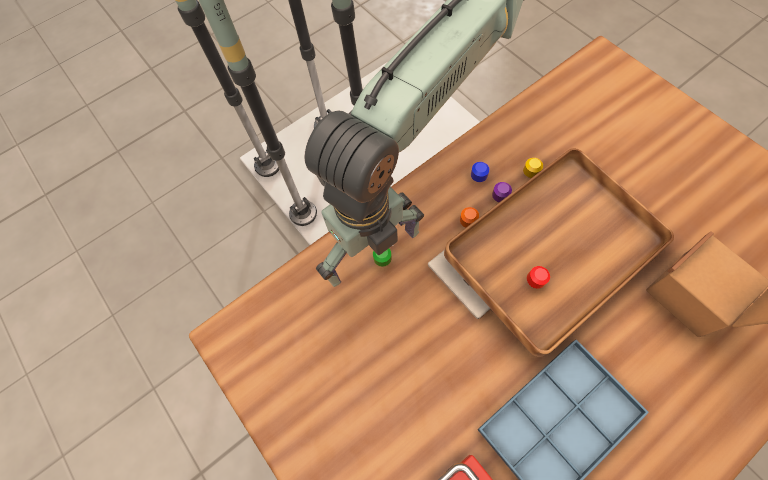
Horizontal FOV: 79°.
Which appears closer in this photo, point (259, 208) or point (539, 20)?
point (259, 208)

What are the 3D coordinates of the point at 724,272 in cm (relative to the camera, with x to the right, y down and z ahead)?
(44.3, 4.2, 60.2)

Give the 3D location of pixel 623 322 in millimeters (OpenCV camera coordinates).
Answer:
(337, 116, 651)

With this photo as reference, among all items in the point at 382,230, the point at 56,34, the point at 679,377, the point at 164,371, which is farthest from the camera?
the point at 56,34

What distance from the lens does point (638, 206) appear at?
0.693m

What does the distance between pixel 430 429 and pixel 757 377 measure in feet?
1.439

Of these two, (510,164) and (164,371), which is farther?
(164,371)

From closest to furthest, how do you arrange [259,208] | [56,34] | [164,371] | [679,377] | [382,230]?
1. [382,230]
2. [679,377]
3. [164,371]
4. [259,208]
5. [56,34]

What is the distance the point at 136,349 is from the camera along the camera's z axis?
4.870 feet

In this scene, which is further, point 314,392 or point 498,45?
point 498,45

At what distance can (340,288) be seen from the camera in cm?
69.2

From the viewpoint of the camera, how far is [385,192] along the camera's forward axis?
493mm

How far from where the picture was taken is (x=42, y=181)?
69.65 inches

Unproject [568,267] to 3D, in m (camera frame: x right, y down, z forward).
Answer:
(0.269, 0.040, 0.675)

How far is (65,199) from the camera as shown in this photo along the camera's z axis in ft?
5.678

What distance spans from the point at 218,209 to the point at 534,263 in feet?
4.281

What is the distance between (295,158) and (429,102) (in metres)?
1.338

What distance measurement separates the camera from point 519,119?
2.632ft

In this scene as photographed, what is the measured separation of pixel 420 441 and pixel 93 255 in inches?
58.96

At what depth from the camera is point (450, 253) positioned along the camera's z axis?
2.144ft

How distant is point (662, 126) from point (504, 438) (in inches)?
22.76

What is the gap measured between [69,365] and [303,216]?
877mm

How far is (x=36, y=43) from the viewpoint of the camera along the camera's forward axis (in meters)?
2.077
